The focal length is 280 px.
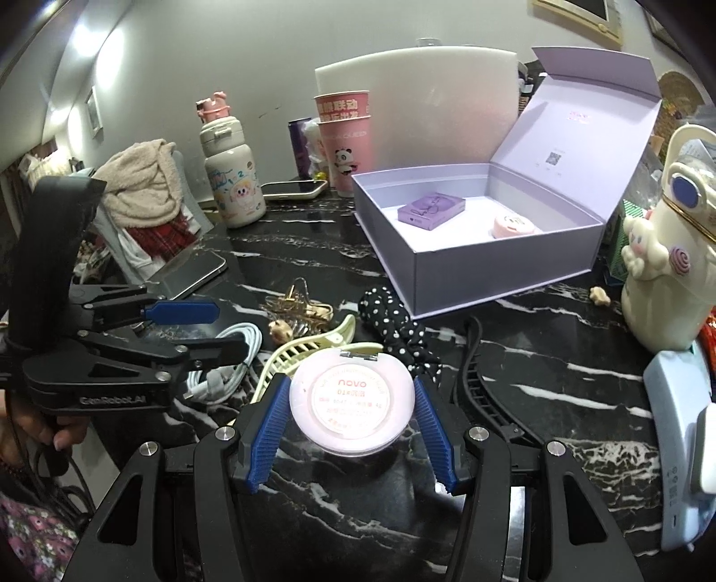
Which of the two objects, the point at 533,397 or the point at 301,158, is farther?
the point at 301,158

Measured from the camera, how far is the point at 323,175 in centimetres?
50.3

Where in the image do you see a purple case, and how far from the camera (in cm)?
(432,210), 31.1 cm

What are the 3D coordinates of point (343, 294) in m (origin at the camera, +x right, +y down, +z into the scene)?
(-0.008, -0.010, 0.242)

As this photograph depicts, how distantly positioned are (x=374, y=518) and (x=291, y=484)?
0.158 feet

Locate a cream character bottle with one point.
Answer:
[671, 264]

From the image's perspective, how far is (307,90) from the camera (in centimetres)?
59.1

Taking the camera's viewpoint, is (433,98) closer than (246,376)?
No

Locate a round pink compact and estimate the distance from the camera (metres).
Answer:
[351, 405], 0.111 metres

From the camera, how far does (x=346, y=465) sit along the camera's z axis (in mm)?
131

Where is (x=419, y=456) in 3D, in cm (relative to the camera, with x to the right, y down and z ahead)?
(3.6, 8.1, 12.9)

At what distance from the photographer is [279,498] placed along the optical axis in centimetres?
11.8

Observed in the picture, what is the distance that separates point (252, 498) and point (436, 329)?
6.60 inches

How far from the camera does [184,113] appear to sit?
0.736 m

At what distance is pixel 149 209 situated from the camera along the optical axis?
27.68 inches

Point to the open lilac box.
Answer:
[470, 250]

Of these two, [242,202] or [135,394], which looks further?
[242,202]

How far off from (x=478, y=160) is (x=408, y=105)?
5.54 inches

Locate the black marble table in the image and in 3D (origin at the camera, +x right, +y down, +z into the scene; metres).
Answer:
(560,358), at (0.150, 0.038, 0.155)

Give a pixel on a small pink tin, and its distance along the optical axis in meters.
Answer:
(515,226), 0.250 meters

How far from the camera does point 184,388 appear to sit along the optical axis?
18.0 cm

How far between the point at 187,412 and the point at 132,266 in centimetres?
81.1

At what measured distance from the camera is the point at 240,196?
1.221 feet
